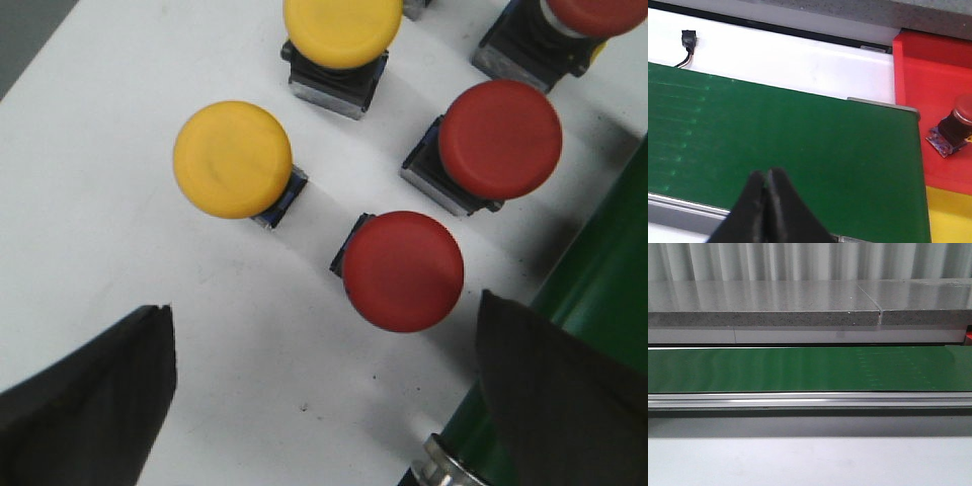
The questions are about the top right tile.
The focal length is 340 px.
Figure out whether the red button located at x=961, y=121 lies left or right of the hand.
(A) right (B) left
(A)
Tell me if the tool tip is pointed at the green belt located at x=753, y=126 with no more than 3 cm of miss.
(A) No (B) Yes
(A)
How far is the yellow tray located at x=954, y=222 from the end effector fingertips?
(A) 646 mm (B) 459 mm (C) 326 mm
(C)
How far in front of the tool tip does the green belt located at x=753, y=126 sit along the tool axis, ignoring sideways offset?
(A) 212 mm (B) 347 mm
(A)
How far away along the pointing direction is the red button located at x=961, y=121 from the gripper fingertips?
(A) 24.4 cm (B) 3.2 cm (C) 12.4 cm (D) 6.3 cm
(A)
